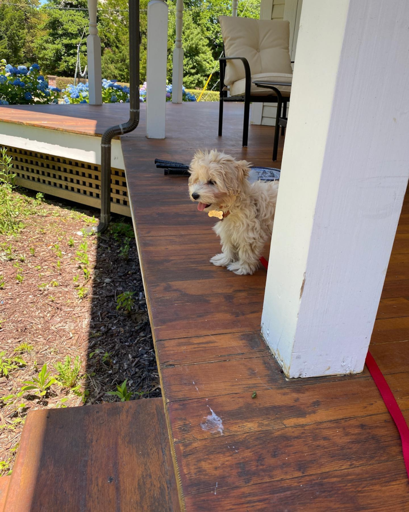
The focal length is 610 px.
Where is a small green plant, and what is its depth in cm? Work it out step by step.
Pixel: (40, 382)
Opposite edges: (22, 391), (52, 376)
Apparent size = √((52 - 22)² + (391 - 376)²) = 34 px
Physical size ≈ 15.6 cm
Depth = focal length · physical size / apparent size = 610 · 15.6 / 34 = 279.9 cm
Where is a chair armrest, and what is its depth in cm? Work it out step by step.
Pixel: (245, 72)
Opposite edges: (232, 57), (249, 95)
Apparent size = √((249 - 232)² + (95 - 57)²) = 42 px
Physical size ≈ 27.4 cm
Depth = focal length · physical size / apparent size = 610 · 27.4 / 42 = 398.0 cm
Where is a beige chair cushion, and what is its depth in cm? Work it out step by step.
Pixel: (255, 46)
Opposite edges: (223, 39), (289, 53)
Apparent size = √((289 - 223)² + (53 - 39)²) = 67 px
Physical size ≈ 50.0 cm
Depth = focal length · physical size / apparent size = 610 · 50.0 / 67 = 455.2 cm
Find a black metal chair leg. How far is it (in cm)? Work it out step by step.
Pixel: (277, 127)
Opposite edges: (274, 161), (279, 92)
Apparent size = √((279 - 274)² + (161 - 92)²) = 69 px
Physical size ≈ 44.3 cm
Depth = focal length · physical size / apparent size = 610 · 44.3 / 69 = 391.6 cm
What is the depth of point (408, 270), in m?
2.717
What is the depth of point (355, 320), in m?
2.126
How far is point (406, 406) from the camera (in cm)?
212.5
